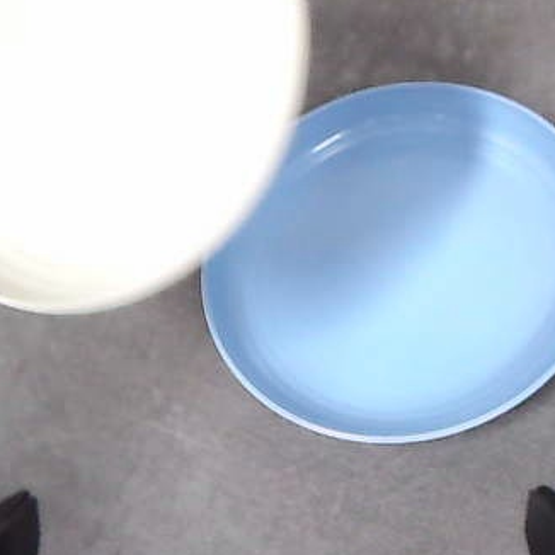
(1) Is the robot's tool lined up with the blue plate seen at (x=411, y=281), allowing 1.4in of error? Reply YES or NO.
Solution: NO
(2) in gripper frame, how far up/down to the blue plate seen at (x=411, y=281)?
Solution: 4.8cm down
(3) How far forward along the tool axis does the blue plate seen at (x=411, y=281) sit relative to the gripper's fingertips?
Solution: 27.2cm
